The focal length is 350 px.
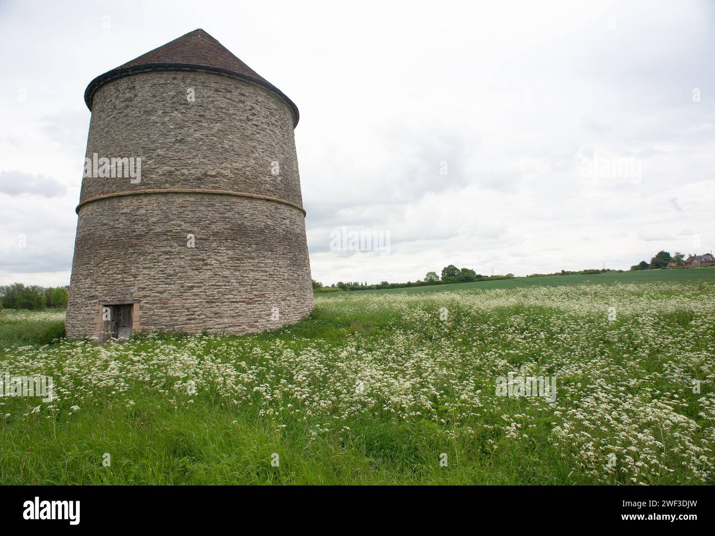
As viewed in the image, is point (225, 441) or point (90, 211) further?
point (90, 211)

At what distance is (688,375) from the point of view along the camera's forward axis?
5.86 meters

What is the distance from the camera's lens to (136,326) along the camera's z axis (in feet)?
34.8

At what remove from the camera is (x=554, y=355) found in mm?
7997

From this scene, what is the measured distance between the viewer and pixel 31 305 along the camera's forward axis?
39.1 meters

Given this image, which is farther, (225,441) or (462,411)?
(462,411)

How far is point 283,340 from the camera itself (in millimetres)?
10367

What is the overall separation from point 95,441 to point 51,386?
2.58m

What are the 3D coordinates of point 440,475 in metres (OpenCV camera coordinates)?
(0.88, 2.20, 3.67)

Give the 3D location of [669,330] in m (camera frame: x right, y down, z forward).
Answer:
(8.07, 1.61, 8.89)

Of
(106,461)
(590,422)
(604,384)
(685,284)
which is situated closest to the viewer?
(106,461)

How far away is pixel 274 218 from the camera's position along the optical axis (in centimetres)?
1266

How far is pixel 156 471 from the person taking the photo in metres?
3.54

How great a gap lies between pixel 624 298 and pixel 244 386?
17.7 meters

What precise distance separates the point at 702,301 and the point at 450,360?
10.2 meters

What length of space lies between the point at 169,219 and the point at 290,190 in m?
4.49

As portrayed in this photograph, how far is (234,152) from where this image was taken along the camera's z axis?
11.9 meters

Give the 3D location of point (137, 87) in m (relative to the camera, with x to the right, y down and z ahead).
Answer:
(-7.30, -6.01, 11.57)

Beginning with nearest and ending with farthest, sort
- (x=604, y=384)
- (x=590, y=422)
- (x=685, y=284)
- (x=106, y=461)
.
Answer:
(x=106, y=461) < (x=590, y=422) < (x=604, y=384) < (x=685, y=284)

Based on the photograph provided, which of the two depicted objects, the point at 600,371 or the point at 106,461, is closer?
the point at 106,461

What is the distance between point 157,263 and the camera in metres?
10.8

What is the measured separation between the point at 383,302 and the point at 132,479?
16583 mm
